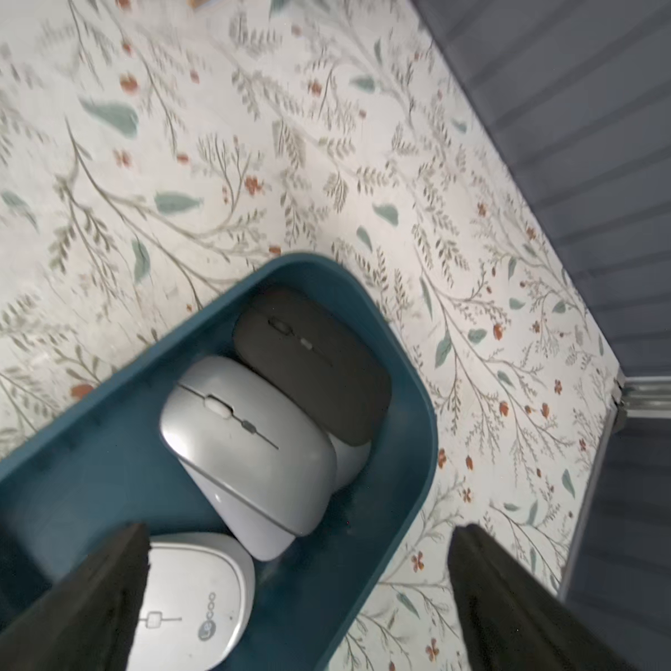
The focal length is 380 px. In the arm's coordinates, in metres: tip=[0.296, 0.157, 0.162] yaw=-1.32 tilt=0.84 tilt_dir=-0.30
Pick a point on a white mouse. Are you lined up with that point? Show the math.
White mouse: pixel (255, 453)
Spot straight below the gripper: (188, 478)
Gap right in the image ≈ 0.025 m
Gap up in the image ≈ 0.013 m
Image right, in the arm's axes = (cos(yaw), sin(yaw)) = (cos(-1.32), sin(-1.32)) = (0.248, -0.969)
Image up, in the arm's axes = (-sin(yaw), cos(yaw)) = (0.969, 0.248)
Move = gap right × image right + gap up × image up = 0.025 × (0.248, -0.969) + 0.013 × (0.969, 0.248) = (0.019, -0.021) m
New position = tip + move = (0.296, 0.157) + (0.019, -0.021) = (0.315, 0.136) m
Distance to move = √(0.019² + (-0.021)²) = 0.028 m
Lined up (within 0.02 m)? 0.028 ≥ 0.02, so no
